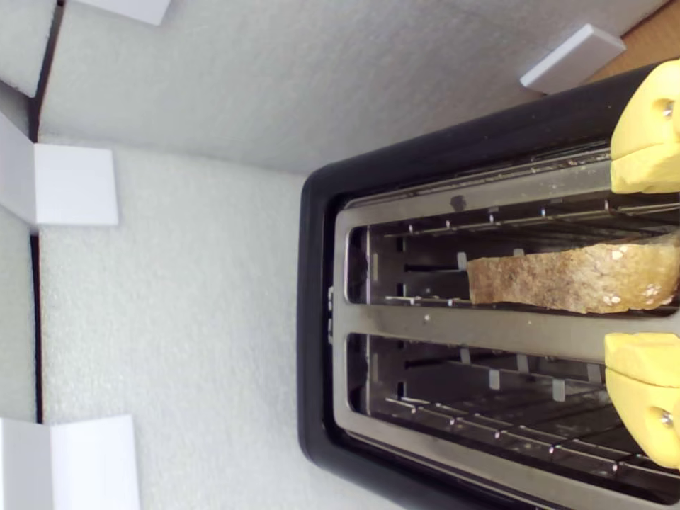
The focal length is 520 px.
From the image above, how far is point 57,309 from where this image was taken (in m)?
0.401

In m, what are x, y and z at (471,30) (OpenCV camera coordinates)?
(0.111, -0.191, 0.453)

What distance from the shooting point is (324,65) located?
460 mm

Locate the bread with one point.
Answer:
(582,278)

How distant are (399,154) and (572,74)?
0.887 ft

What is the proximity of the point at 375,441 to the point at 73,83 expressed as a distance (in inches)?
14.48

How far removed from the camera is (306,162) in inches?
23.48

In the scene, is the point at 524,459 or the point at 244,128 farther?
the point at 244,128

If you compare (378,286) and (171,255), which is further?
(171,255)

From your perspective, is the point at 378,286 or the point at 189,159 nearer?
the point at 378,286

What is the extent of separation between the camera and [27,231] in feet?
1.345

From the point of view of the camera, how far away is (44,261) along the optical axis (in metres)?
0.413

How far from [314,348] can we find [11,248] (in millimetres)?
234

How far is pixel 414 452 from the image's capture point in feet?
1.045

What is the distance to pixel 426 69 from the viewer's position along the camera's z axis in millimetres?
490

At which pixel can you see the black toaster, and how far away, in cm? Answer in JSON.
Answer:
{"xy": [316, 297], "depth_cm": 39.6}

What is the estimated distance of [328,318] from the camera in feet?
1.291

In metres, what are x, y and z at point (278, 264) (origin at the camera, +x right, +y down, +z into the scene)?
(-0.064, 0.010, 0.540)

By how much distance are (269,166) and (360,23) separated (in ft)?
0.681
